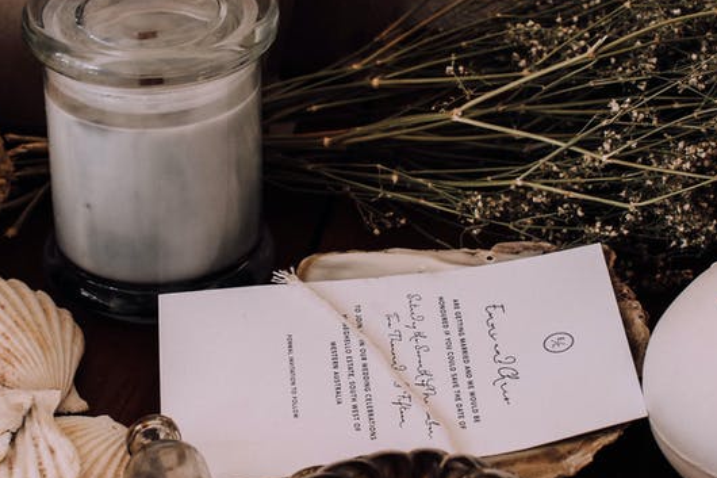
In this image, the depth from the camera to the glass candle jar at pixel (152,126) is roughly 75.1 cm.
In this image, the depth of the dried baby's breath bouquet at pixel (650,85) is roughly 80.6 cm.
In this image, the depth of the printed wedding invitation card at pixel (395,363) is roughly 74.9 cm.
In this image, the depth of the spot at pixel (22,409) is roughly 72.6 cm.
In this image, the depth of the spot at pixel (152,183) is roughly 76.0 cm.
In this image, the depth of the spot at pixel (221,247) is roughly 78.9 cm.
